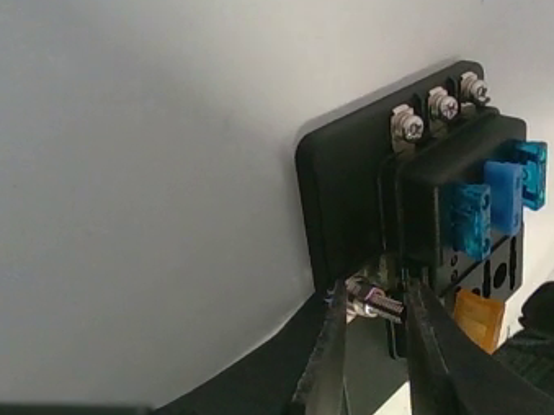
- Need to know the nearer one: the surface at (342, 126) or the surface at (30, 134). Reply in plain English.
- The surface at (30, 134) is closer to the camera.
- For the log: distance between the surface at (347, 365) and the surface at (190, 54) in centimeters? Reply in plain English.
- I'd say 8.3 centimetres.
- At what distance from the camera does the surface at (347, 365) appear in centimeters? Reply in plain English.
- The depth is 15.4 centimetres.
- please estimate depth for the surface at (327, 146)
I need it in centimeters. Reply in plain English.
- Maybe 12.9 centimetres.
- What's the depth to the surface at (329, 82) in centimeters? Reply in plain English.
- I'd estimate 13.6 centimetres.
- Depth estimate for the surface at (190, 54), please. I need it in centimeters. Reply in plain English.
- Looks like 11.2 centimetres.
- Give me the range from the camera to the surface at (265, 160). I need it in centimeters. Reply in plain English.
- Roughly 12.9 centimetres from the viewpoint.
